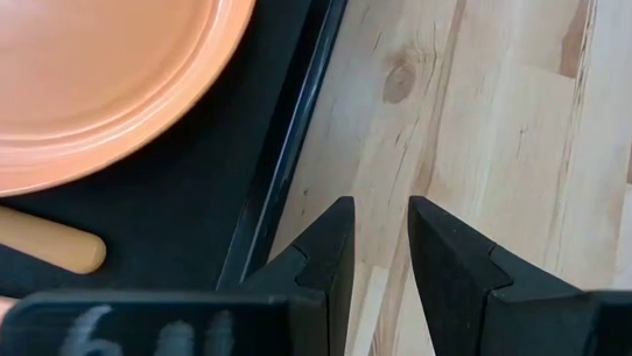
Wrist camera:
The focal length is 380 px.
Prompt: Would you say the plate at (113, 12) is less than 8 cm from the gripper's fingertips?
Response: no

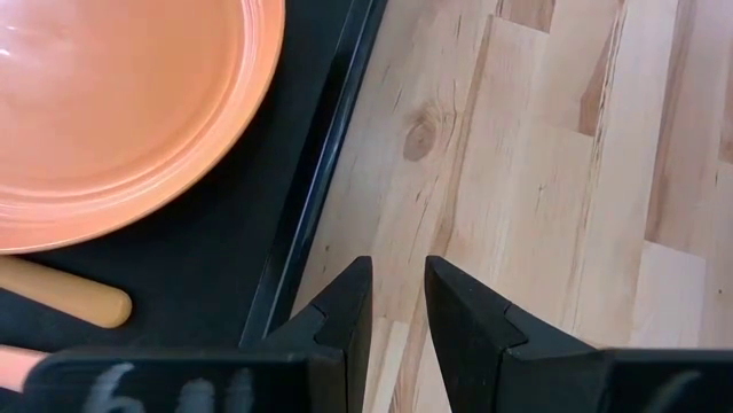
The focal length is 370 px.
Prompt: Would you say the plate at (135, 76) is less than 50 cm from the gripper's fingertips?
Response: yes

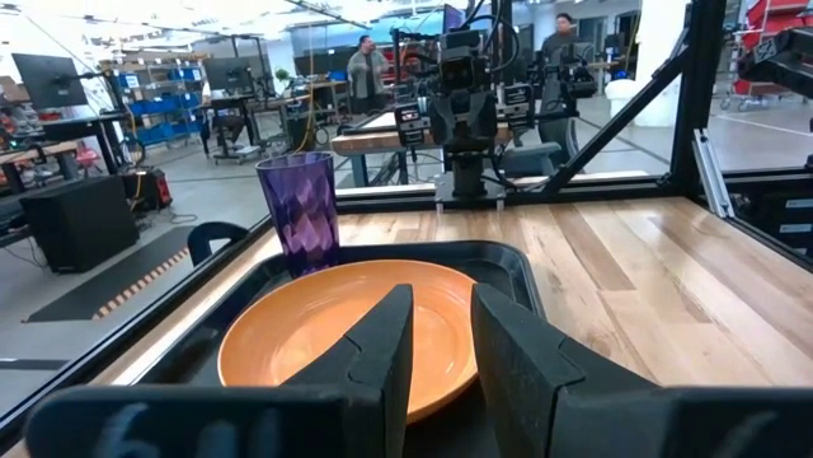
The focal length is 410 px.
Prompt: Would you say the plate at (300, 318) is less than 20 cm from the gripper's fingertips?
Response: no

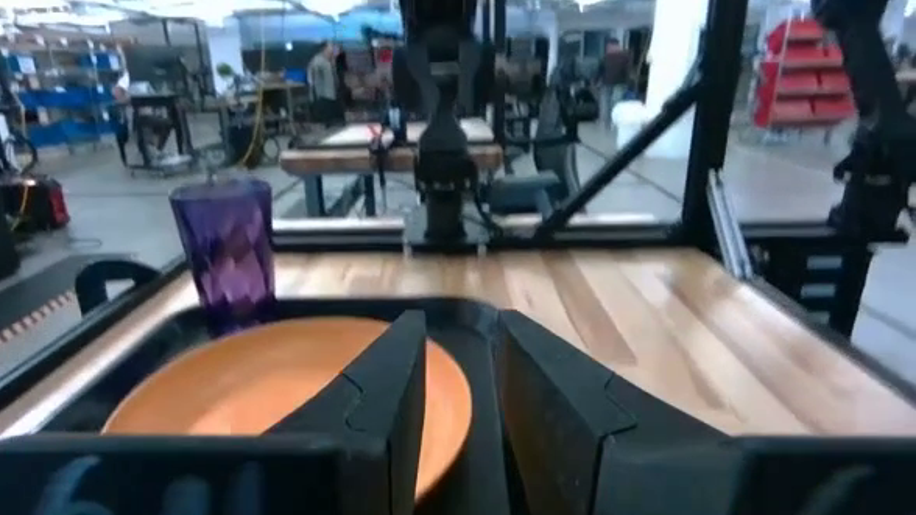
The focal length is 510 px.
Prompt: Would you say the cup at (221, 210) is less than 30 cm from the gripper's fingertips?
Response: no

